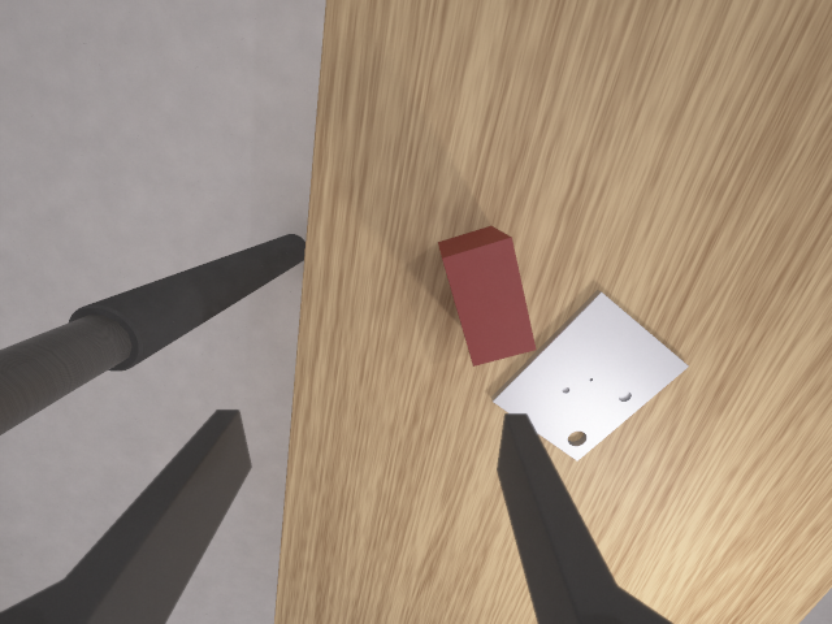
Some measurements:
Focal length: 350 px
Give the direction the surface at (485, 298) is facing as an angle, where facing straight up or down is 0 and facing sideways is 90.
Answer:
About 0°.
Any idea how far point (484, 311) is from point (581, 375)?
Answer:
About 20 cm.
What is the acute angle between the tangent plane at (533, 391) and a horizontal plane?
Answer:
About 0°.
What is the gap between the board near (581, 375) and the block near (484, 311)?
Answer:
About 6 cm.
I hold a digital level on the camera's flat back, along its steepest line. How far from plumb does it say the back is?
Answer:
About 70°.
